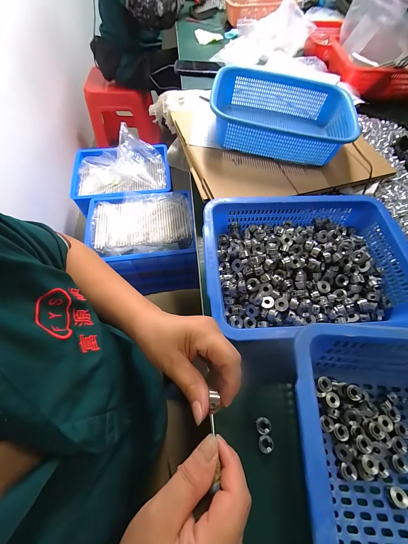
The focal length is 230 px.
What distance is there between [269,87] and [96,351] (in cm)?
62.0

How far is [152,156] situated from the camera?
104.4 centimetres

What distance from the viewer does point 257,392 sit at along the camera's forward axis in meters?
0.359

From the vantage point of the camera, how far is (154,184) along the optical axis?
983 mm

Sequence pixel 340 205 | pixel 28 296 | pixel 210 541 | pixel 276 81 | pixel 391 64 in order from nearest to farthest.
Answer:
pixel 210 541
pixel 28 296
pixel 340 205
pixel 276 81
pixel 391 64

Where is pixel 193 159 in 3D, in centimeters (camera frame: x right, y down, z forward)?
(-2.1, -22.7, 46.8)

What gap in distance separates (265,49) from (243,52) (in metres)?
0.073

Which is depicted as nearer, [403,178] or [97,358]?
[97,358]

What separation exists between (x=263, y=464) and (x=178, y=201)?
831 millimetres

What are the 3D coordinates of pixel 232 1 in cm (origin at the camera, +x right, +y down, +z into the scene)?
(11.4, -107.4, 92.2)

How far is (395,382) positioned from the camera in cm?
34.2

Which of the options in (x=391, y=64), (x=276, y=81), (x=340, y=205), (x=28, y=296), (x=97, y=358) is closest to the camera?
(x=28, y=296)

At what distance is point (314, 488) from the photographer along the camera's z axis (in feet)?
0.677

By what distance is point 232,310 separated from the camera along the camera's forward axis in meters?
0.353

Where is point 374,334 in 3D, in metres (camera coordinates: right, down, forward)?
(0.203, 0.074, 0.276)

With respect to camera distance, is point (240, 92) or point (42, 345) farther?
point (240, 92)

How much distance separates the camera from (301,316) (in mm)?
337

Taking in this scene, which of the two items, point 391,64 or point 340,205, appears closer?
point 340,205

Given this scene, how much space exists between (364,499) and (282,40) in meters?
1.137

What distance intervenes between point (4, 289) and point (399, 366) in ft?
1.515

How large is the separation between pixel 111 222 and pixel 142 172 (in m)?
0.252

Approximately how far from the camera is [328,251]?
0.370 meters

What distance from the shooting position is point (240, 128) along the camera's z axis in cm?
42.8
